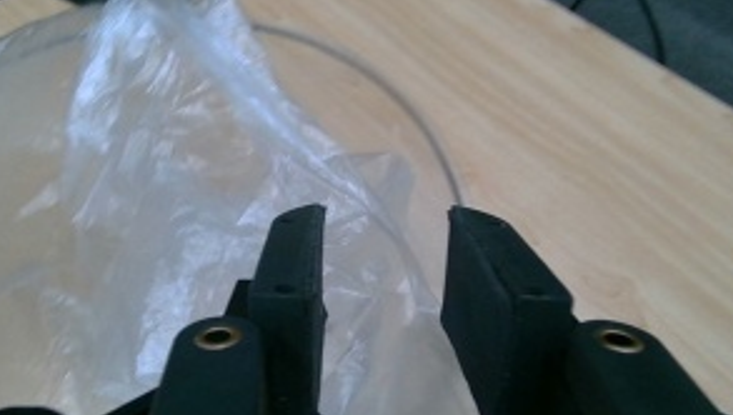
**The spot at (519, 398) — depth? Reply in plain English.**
Somewhere near 7.5cm.

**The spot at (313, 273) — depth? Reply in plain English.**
Somewhere near 7.9cm.

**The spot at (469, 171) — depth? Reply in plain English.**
Somewhere near 33.9cm.

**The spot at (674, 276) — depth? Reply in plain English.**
Somewhere near 29.9cm.

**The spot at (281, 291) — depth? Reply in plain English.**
Somewhere near 7.4cm.

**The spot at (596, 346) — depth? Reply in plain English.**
Somewhere near 6.8cm.

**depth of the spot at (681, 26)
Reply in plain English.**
Estimated at 143.7cm.

